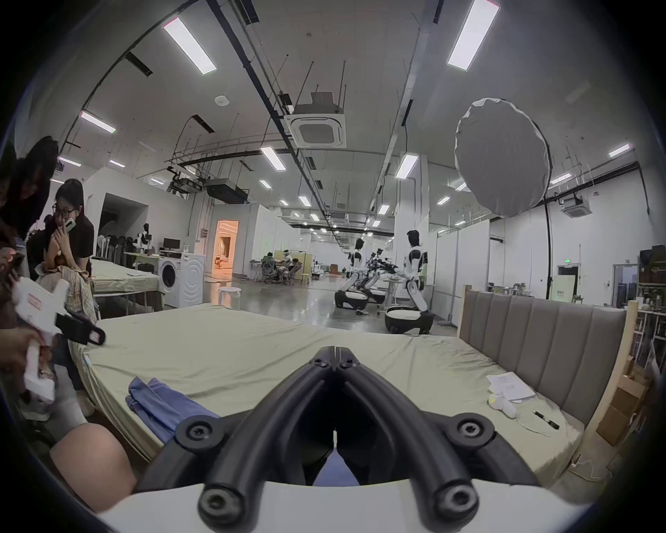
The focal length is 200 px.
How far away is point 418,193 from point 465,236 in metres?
3.96

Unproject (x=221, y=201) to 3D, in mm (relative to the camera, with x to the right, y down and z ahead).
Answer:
(-5023, -2957, 7680)

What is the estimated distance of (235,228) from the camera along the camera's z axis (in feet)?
26.29

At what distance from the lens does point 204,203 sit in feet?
23.12

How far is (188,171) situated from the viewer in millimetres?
5417

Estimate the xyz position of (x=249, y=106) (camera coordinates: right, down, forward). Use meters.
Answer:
(-2.450, -4.740, 4.211)

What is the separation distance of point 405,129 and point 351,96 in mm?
1976

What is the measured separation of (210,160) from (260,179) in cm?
388.8

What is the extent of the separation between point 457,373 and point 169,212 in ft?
29.19

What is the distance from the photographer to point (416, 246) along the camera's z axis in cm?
279.0

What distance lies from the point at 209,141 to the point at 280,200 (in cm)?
438.2

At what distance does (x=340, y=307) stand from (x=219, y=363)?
149.98 inches

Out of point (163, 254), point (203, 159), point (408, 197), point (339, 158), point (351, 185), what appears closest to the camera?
point (163, 254)

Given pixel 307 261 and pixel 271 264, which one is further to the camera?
pixel 307 261

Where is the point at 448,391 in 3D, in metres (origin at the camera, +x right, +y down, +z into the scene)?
(0.412, 0.443, 0.530)

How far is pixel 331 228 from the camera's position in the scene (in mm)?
8681

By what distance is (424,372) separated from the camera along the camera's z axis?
2.283ft

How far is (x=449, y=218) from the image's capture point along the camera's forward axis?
8.32 meters

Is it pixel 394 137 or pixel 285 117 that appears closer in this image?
pixel 285 117

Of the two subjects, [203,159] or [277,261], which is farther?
[277,261]

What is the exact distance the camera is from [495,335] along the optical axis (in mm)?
745

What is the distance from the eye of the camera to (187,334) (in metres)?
0.75

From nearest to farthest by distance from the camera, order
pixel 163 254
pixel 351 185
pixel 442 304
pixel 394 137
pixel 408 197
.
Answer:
pixel 163 254, pixel 442 304, pixel 394 137, pixel 408 197, pixel 351 185
